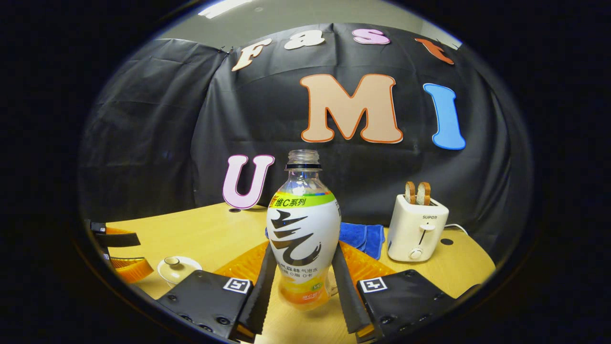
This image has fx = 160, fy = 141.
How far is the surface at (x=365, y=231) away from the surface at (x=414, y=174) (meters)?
0.281m
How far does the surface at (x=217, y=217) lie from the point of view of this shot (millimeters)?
Its depth is about 559mm.
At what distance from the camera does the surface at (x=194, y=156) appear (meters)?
It's about 0.804m away.
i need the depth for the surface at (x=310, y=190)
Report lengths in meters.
Maybe 0.110m.
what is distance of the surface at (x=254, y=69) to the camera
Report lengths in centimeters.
I'd say 67.2cm.
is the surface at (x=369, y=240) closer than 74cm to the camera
yes
